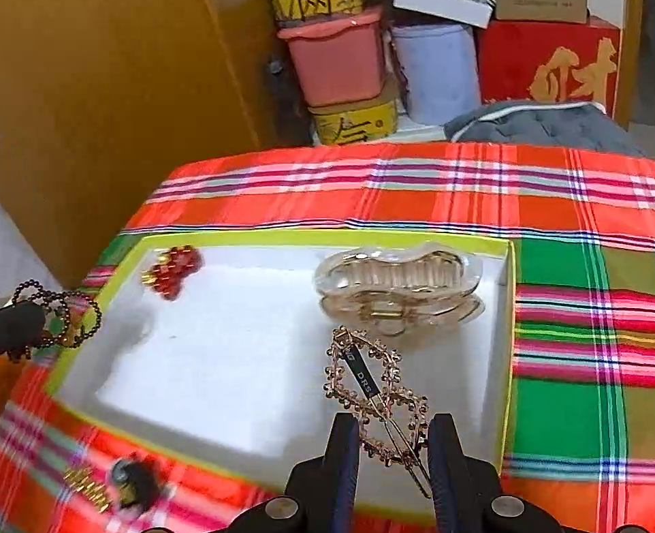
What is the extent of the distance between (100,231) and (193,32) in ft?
1.861

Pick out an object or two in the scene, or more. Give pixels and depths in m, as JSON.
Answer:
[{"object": "gold ornate hair clip", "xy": [375, 391], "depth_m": 0.131}, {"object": "yellow-rimmed tray", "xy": [508, 342], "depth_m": 0.180}, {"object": "plaid tabletop", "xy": [650, 355], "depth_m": 0.173}]

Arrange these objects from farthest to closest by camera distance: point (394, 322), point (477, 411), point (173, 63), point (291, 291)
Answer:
point (173, 63) → point (291, 291) → point (394, 322) → point (477, 411)

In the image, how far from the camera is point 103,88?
68.2 cm

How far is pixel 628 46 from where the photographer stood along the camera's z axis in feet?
2.716

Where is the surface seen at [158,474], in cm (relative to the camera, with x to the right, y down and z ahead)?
(-9.9, 11.1, 20.1)

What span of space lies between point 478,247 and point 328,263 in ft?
0.279

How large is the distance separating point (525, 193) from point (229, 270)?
0.755 ft

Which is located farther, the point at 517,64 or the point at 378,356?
the point at 517,64

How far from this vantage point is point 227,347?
0.254 metres

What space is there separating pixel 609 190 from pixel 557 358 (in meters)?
0.173

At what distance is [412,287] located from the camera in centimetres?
20.5

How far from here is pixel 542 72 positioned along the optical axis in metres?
0.894

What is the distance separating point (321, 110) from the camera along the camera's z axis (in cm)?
93.7

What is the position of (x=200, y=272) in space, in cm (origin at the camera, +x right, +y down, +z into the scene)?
(-9.8, 0.3, 31.3)

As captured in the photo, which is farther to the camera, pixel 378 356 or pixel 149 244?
pixel 149 244

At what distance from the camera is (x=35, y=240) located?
3.272 feet

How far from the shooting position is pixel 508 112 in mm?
811
